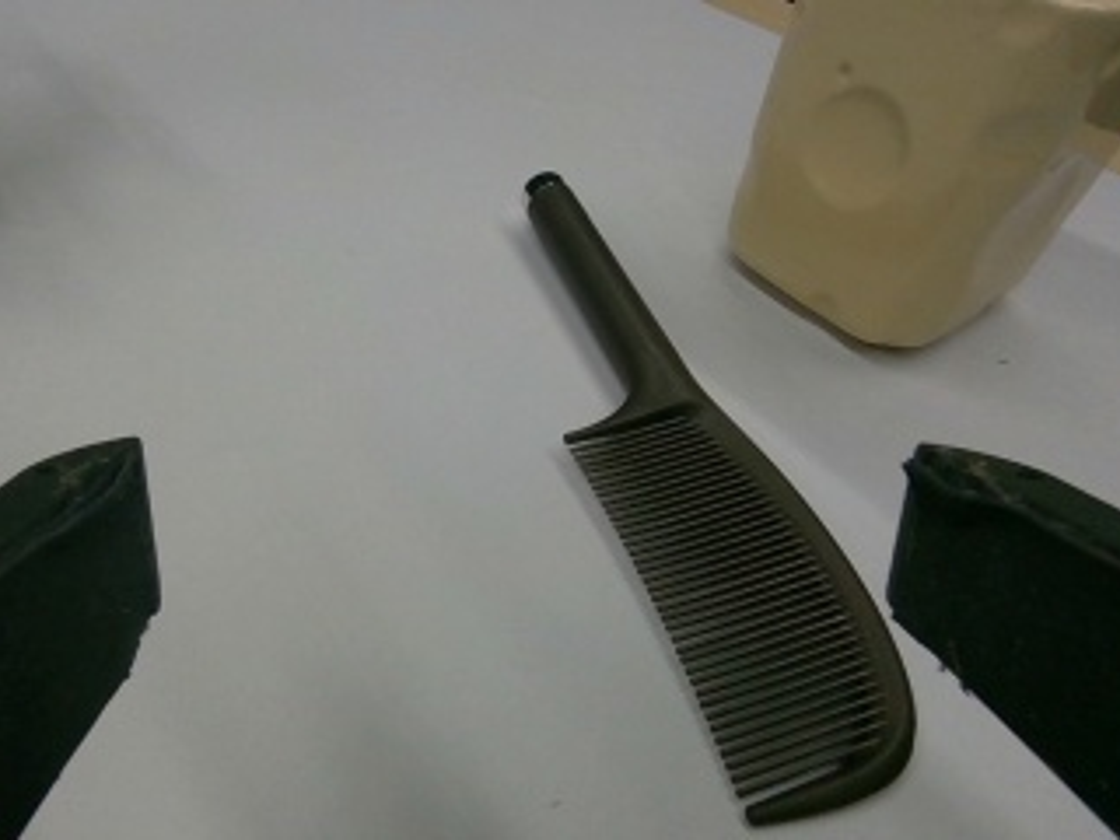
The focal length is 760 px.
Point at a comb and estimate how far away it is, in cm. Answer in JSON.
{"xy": [785, 652], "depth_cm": 17.4}
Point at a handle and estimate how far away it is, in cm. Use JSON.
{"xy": [652, 369], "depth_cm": 22.4}
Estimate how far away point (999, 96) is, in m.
0.181
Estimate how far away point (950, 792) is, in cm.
15.9
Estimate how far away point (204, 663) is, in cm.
17.8
